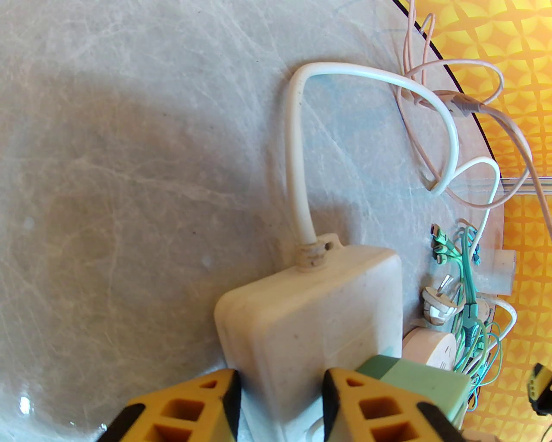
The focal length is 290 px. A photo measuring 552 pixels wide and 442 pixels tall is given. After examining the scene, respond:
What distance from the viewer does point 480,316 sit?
24.5cm

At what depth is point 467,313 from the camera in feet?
0.697

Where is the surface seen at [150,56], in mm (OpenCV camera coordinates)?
(-43, -62, 80)

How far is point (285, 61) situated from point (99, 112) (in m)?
0.085

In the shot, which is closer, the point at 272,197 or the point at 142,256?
the point at 142,256

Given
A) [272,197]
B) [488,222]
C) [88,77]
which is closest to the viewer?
[88,77]

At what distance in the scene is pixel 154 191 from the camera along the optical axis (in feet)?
0.280

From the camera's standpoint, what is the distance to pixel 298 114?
0.110 metres

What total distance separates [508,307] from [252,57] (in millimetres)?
329

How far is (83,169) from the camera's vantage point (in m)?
0.071

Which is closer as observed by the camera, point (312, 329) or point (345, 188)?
point (312, 329)

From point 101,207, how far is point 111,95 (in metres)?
0.037

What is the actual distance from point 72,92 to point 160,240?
59 mm

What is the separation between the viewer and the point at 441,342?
168 mm

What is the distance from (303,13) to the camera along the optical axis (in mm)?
123

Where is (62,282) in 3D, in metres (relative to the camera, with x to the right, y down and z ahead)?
(-0.063, 0.015, 0.067)

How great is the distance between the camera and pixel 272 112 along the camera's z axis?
112 millimetres

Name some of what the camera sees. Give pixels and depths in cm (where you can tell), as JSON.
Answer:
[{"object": "green plug", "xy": [415, 389]}, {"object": "white power strip", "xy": [309, 310], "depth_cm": 8.7}]
